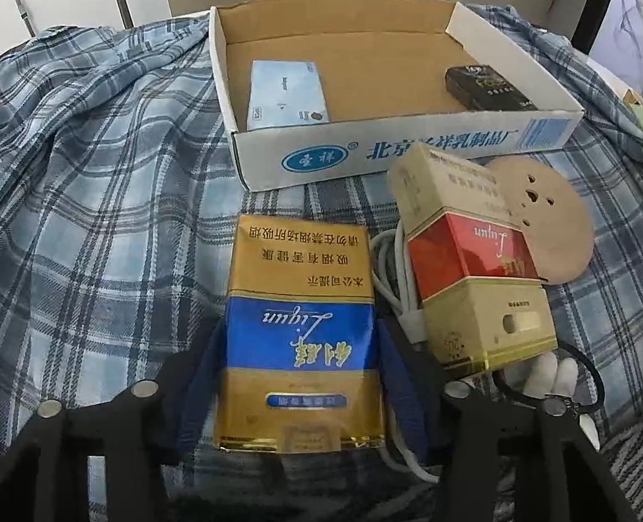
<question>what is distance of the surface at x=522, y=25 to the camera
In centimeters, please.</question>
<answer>About 24.7 centimeters.</answer>
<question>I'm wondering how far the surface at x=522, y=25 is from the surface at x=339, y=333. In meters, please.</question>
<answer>About 0.361 meters.</answer>
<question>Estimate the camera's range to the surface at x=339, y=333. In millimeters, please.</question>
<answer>About 114 millimeters.</answer>
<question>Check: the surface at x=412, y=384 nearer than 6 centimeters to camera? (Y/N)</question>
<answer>N.</answer>
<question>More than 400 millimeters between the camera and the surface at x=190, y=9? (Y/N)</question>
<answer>Y.</answer>
